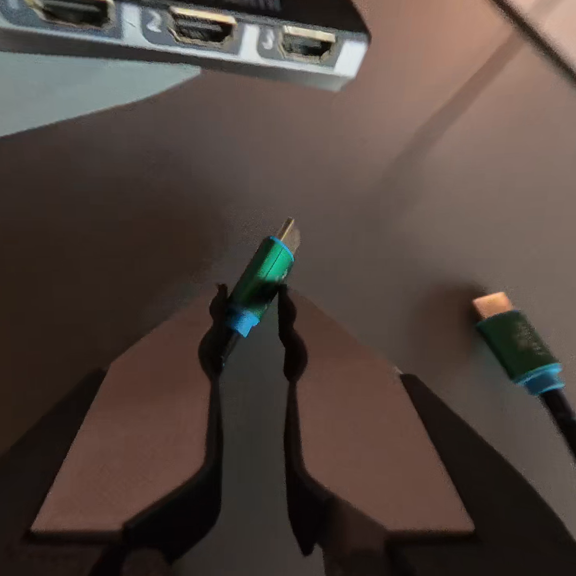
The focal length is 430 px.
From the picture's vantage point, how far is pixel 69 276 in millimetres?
157

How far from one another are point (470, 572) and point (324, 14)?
0.117 meters

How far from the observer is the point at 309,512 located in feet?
0.228

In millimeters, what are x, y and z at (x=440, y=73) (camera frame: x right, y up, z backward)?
(69, 96, -217)

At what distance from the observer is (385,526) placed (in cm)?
6.2

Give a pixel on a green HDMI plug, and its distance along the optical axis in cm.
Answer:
(264, 266), 14.5 cm

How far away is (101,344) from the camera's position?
0.152 m

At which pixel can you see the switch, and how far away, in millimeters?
[164, 28], 95 millimeters

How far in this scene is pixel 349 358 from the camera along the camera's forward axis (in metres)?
0.100

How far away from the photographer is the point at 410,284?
182 millimetres

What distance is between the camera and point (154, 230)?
0.169 metres

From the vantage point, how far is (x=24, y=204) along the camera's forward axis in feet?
0.533

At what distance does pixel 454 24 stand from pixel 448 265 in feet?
0.400

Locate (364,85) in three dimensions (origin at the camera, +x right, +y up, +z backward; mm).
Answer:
(33, 89, -207)
